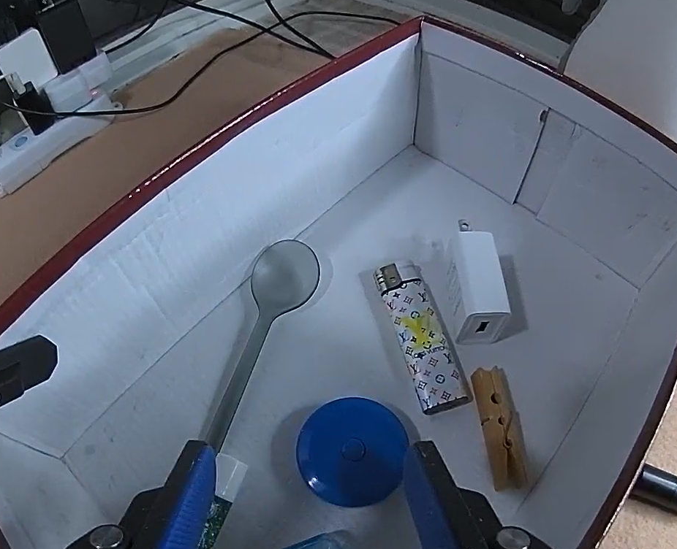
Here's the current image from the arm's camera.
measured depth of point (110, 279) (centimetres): 16.6
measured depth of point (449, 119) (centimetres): 27.3
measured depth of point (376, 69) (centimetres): 22.5
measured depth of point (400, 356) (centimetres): 22.2
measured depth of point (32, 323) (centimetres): 14.1
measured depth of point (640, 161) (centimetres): 19.2
